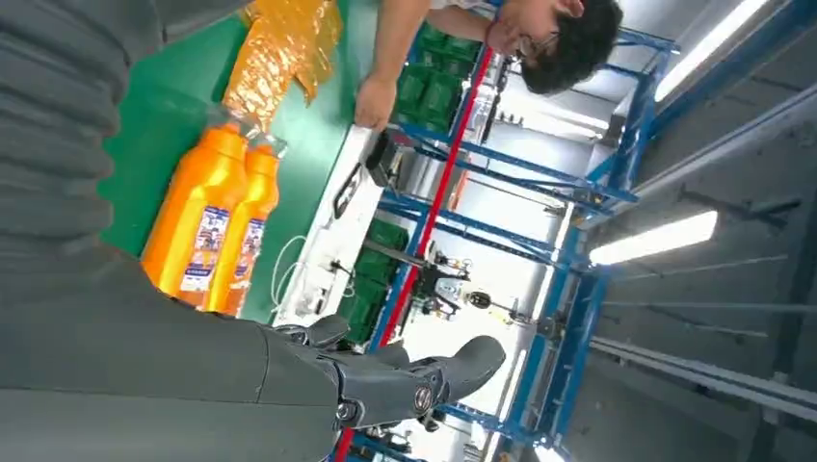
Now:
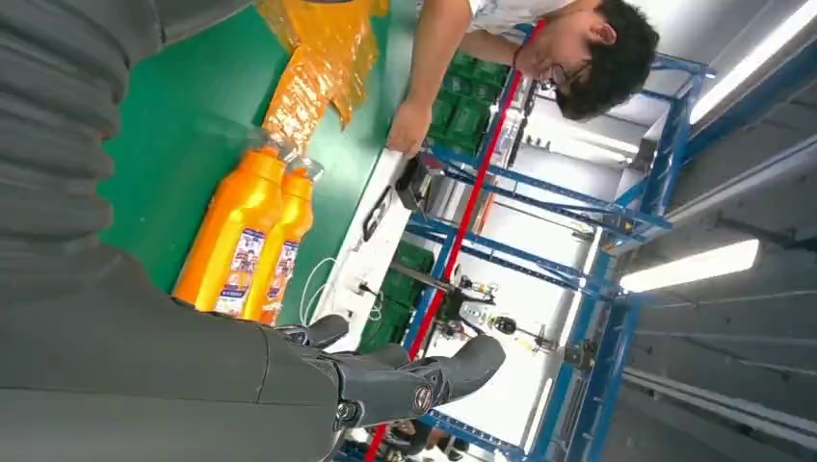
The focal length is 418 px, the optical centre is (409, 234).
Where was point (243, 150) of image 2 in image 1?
[202, 127]
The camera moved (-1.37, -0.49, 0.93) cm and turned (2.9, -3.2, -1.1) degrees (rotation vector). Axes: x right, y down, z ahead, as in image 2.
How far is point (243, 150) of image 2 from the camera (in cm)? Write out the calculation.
Match in image 1: (202, 127)
Lens distortion: small
Without the rotation = (202, 127) rotated by (-2.9, 3.2, 1.1) degrees = (234, 148)
Parallax in x = 234 - 243 = -9 px, too small to triangulate
Depth: about 50.3 cm
